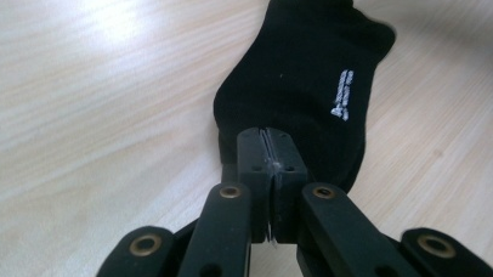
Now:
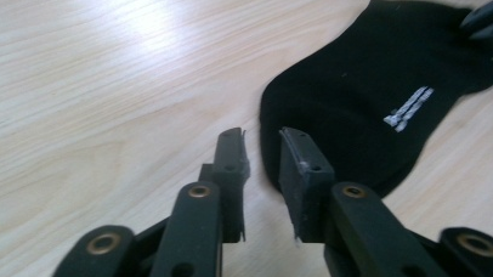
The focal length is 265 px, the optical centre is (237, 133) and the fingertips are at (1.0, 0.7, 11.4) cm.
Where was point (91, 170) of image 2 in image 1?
[50, 225]
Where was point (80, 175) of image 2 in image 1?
[36, 233]
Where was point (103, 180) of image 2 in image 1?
[66, 237]
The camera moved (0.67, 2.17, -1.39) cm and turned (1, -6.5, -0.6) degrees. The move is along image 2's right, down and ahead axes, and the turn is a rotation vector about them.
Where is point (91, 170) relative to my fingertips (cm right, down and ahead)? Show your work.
Same point in image 1: (50, 225)
Lens distortion: small
With the camera's turn undone = (50, 225) rotated by (-1, 6.5, 0.6) degrees = (90, 222)
Shift in y = 222 - 170 = 52 px
Pixels from centre = 222 - 133 = 89 px
Depth = (focal length × move down - pixels from centre × move ahead) / shift = (265 × 2.17 - 89 × (-1.39)) / 52 = (575.05 - (-123.71)) / 52 = 698.76 / 52 = 13.4 cm
Right of the camera = (x - centre x) × depth / focal length = (91 - 237) × 13.4 / 265 = -7.4 cm
Down from the camera = (y - centre y) × depth / focal length = (170 - 133) × 13.4 / 265 = 1.9 cm
Offset = (right, down, depth) - fingertips = (-7.4, 1.9, 13.4) - (1.0, 0.7, 11.4) = (-8.4, 1.2, 2.0) cm
Between the fingers? no
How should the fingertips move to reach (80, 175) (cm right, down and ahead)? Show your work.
Same point in image 1: (36, 233)
Lens distortion: small
With the camera's turn undone = (36, 233) rotated by (-1, 6.5, 0.6) degrees = (78, 229)
Shift in y = 229 - 175 = 54 px
Pixels from centre = 229 - 133 = 96 px
Depth = (focal length × move down - pixels from centre × move ahead) / shift = (265 × 2.17 - 96 × (-1.39)) / 54 = (575.05 - (-133.44)) / 54 = 708.49 / 54 = 13.1 cm
Right of the camera = (x - centre x) × depth / focal length = (80 - 237) × 13.1 / 265 = -7.8 cm
Down from the camera = (y - centre y) × depth / focal length = (175 - 133) × 13.1 / 265 = 2.1 cm
Offset = (right, down, depth) - fingertips = (-7.8, 2.1, 13.1) - (1.0, 0.7, 11.4) = (-8.8, 1.4, 1.7) cm
Between the fingers? no
